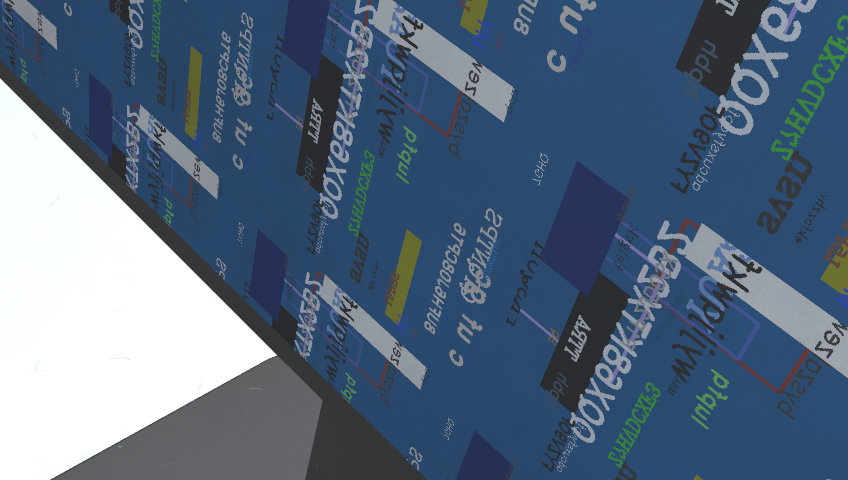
[request] Figure out whether point x=103, y=317 or point x=110, y=125 is nearer the camera.
[reply] point x=110, y=125
[request] Which of point x=564, y=449 and point x=822, y=265 is at the greater distance from the camera?
[reply] point x=564, y=449
[request] Could you work out the distance between point x=224, y=473 and point x=693, y=7, in centimeters?
[reply] 31.9 centimeters
[request] Depth to point x=693, y=7, please. [centimeters]
[reply] 20.3 centimeters
[request] Report the depth value at point x=224, y=473. [centimeters]
[reply] 45.4 centimeters
[request] What's the distance to point x=533, y=316 from the camera position, in centimeters?
[reply] 26.8 centimeters
